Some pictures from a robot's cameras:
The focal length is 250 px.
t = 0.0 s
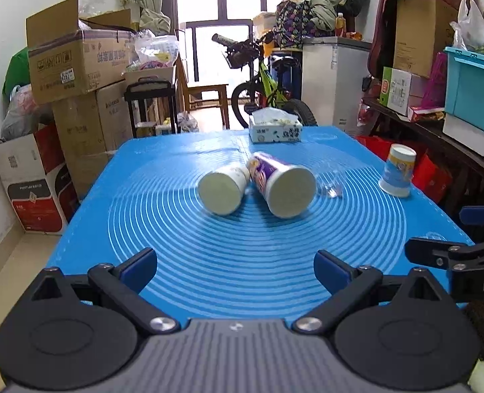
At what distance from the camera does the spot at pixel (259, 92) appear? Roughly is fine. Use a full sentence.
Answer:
From where the picture was taken, the spot at pixel (259, 92) is about 167 centimeters away.
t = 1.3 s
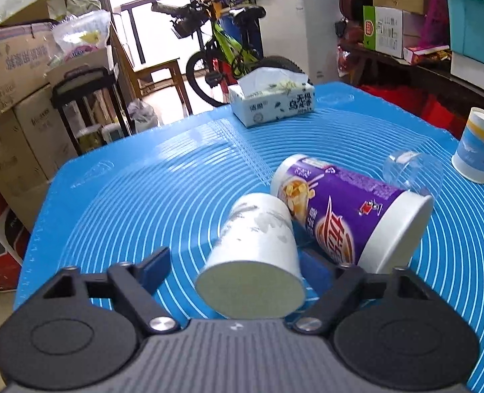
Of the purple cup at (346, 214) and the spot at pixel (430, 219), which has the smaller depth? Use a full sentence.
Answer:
Between the purple cup at (346, 214) and the spot at pixel (430, 219), the one closer to the camera is the purple cup at (346, 214).
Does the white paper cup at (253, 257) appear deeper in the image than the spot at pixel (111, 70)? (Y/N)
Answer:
N
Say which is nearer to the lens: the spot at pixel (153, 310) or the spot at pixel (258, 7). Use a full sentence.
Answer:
Looking at the spot at pixel (153, 310) and the spot at pixel (258, 7), the camera sits closer to the spot at pixel (153, 310).
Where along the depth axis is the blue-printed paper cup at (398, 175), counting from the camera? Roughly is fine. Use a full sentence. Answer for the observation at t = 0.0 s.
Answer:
Looking through the camera, the blue-printed paper cup at (398, 175) is about 40 centimeters away.
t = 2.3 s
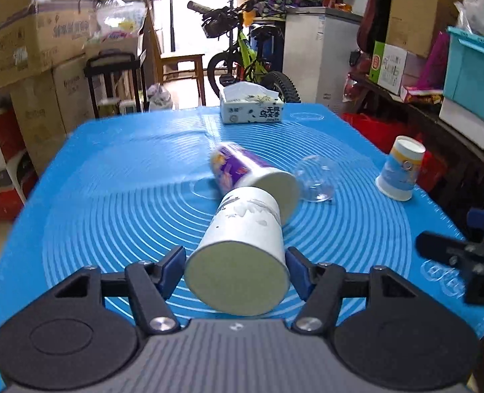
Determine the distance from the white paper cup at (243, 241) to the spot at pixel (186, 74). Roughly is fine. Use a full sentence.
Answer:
The estimated distance from the spot at pixel (186, 74) to the white paper cup at (243, 241) is 270 centimeters.
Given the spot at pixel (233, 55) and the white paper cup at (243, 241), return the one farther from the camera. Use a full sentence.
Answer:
When the spot at pixel (233, 55) and the white paper cup at (243, 241) are compared by camera distance, the farther is the spot at pixel (233, 55).
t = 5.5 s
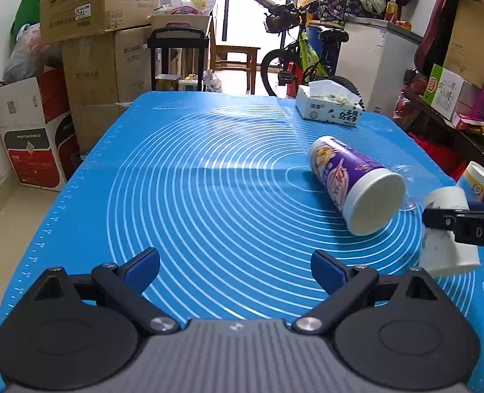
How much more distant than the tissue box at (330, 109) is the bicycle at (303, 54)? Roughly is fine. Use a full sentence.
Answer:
The difference in camera distance, the bicycle at (303, 54) minus the tissue box at (330, 109), is 72 centimeters.
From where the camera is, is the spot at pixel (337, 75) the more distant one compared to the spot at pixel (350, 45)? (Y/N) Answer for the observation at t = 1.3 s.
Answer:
Y
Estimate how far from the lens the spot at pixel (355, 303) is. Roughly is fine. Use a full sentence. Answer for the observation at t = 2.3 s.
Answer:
The spot at pixel (355, 303) is at a depth of 21 centimeters.
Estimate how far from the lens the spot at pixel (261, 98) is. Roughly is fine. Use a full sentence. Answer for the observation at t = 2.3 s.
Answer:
The z-distance from the camera to the spot at pixel (261, 98) is 51 centimeters.
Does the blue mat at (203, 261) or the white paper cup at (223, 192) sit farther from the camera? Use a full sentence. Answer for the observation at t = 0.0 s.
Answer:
Measured from the camera, the farther of the blue mat at (203, 261) and the white paper cup at (223, 192) is the white paper cup.
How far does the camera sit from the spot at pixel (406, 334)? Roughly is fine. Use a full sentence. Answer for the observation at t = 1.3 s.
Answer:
The camera depth at the spot at pixel (406, 334) is 5 centimeters.
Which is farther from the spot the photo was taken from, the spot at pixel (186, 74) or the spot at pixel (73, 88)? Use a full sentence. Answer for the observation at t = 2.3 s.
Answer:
Given the spot at pixel (186, 74) and the spot at pixel (73, 88), the farther one from the lens is the spot at pixel (186, 74).
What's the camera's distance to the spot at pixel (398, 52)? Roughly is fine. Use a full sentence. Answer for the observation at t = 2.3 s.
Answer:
The spot at pixel (398, 52) is at a depth of 79 centimeters.
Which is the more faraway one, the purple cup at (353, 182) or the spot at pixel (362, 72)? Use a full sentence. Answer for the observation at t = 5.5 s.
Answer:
Of the purple cup at (353, 182) and the spot at pixel (362, 72), the one with the larger depth is the spot at pixel (362, 72).
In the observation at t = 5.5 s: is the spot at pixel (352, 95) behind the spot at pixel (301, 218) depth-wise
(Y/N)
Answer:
Y
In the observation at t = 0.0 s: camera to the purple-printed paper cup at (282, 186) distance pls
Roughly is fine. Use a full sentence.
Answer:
The purple-printed paper cup at (282, 186) appears at a camera distance of 35 centimeters.
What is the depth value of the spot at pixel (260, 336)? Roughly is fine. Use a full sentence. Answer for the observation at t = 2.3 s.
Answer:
The range from the camera to the spot at pixel (260, 336) is 6 centimeters.
